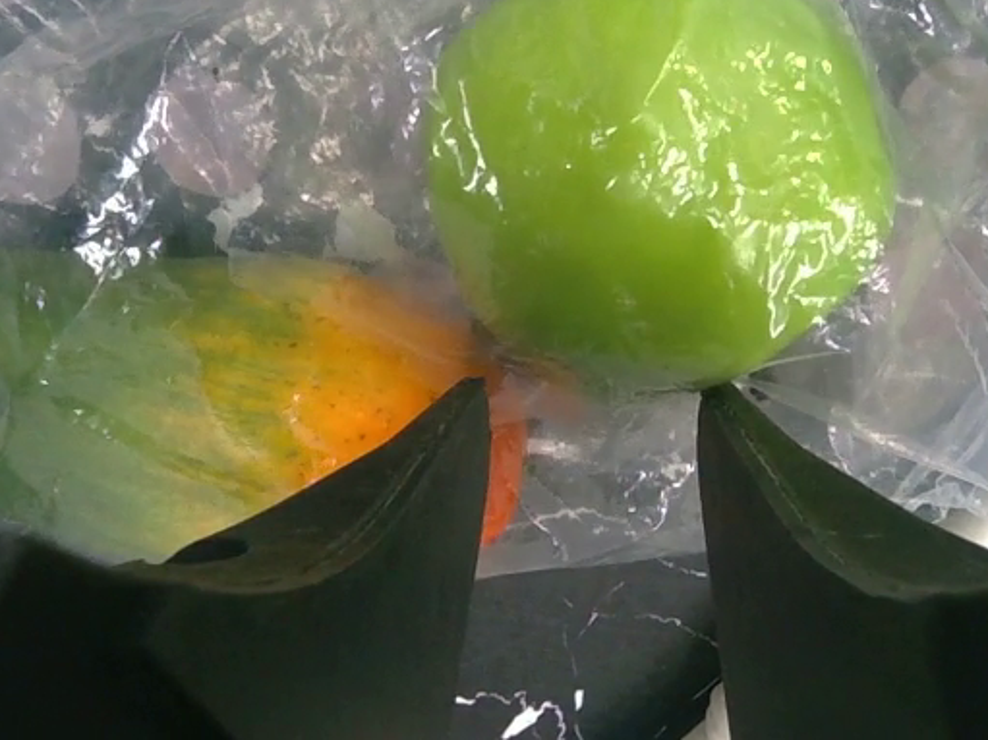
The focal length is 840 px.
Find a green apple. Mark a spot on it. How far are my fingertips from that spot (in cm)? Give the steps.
Where the fingertips would meet: at (590, 392), depth ≈ 14.9 cm
Green apple: at (664, 184), depth ≈ 11.1 cm
Forward = object depth - fingertip depth = 11.1 - 14.9 = -3.8 cm
Right of the fingertips ≈ 1.0 cm
Down from the fingertips ≈ -3.2 cm
Straight-line distance = √(forward² + right² + down²) = √((-3.8)² + 1.0² + (-3.2)²) = 5.1 cm
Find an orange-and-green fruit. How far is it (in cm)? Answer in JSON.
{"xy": [145, 397], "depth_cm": 14.0}
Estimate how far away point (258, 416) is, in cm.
14.1
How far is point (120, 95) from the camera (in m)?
0.174
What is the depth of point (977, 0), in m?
0.180
